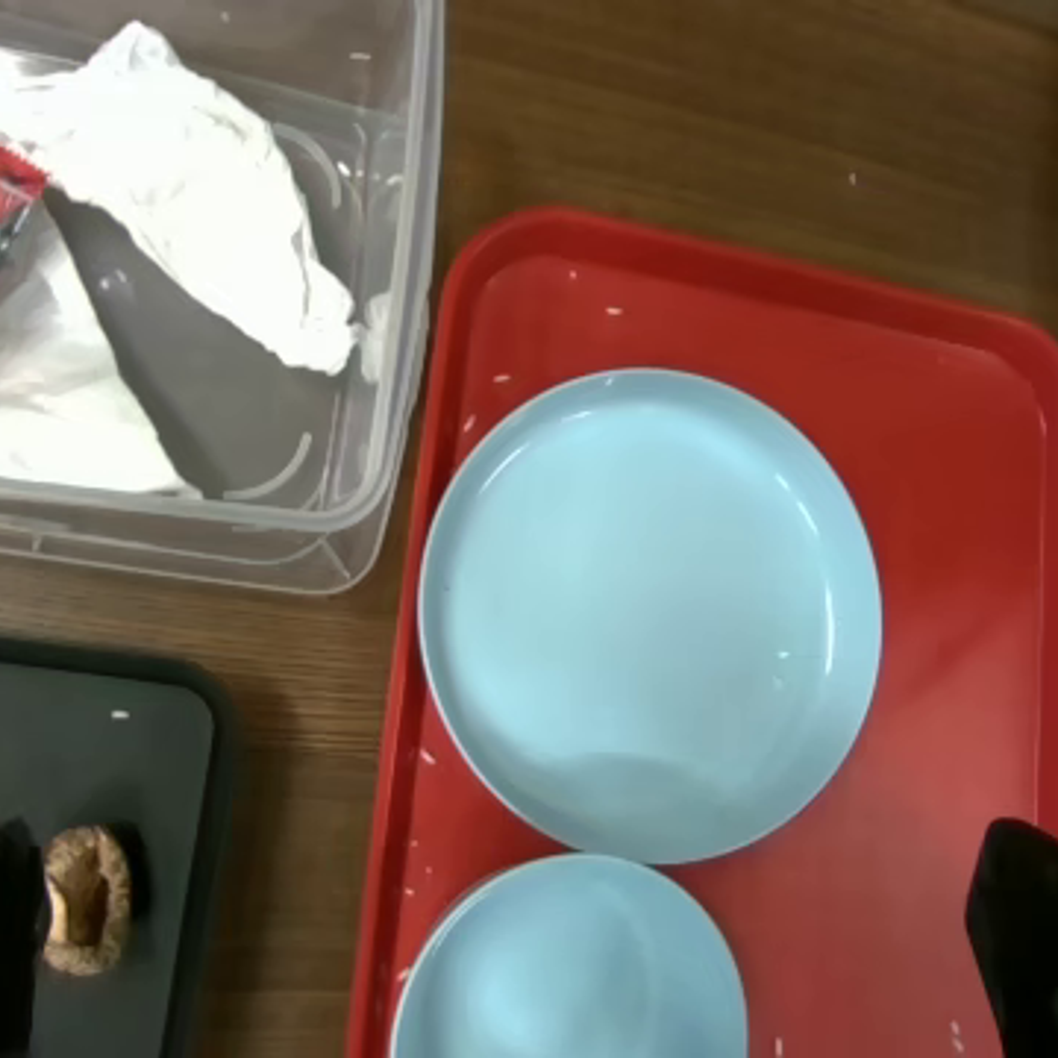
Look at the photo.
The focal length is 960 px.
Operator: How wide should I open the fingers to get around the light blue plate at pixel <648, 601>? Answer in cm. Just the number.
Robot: 18.2
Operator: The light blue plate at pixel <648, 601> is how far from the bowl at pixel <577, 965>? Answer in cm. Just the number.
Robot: 13.6
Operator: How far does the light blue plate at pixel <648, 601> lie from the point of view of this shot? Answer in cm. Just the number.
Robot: 37.4
